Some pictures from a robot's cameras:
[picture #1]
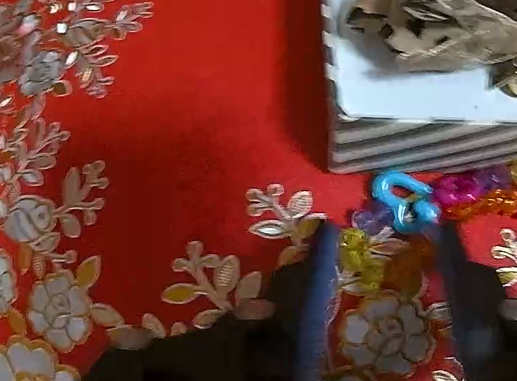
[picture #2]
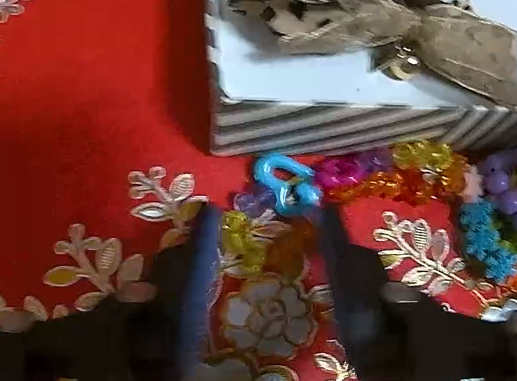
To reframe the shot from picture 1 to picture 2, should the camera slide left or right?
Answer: right
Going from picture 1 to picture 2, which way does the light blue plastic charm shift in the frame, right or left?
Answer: left
